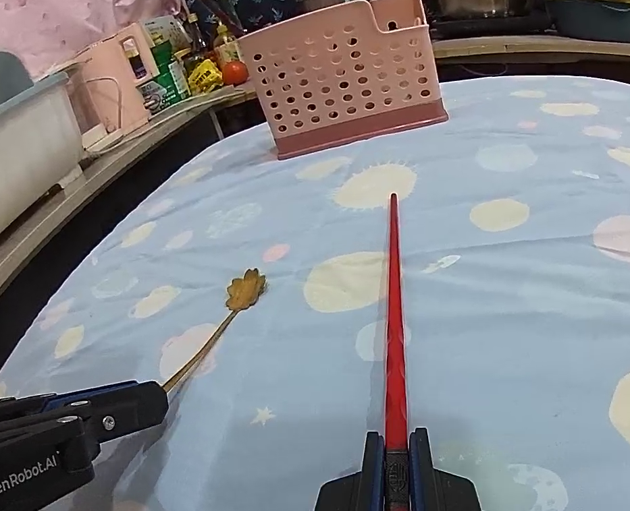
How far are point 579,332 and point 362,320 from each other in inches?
3.81

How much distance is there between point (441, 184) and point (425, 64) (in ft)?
0.593

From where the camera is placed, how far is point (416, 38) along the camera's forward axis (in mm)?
368

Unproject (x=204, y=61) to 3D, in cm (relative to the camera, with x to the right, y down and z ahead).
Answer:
(-35.8, -60.9, 116.8)

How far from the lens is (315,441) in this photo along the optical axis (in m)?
0.143

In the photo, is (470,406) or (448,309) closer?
(470,406)

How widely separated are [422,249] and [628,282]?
0.108m

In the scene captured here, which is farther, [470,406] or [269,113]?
[269,113]

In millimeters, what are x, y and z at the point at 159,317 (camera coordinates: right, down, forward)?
(-105, 37, 263)

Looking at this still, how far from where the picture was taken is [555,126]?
12.60 inches

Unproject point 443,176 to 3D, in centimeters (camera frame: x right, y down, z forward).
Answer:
(8.9, -5.8, 28.6)

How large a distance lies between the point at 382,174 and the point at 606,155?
174mm

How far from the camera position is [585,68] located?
2.346 ft

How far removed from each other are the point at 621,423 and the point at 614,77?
36.94 inches

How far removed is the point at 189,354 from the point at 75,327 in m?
0.163

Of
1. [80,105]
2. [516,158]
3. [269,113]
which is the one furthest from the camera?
[80,105]

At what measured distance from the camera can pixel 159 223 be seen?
1.397ft

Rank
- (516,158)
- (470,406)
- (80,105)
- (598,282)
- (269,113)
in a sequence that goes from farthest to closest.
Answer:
(80,105)
(269,113)
(516,158)
(598,282)
(470,406)

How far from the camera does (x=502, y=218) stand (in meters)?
0.222

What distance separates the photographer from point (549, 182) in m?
0.239

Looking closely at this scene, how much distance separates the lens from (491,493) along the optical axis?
103mm

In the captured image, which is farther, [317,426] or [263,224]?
[263,224]

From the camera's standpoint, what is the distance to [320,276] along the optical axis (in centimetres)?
23.2
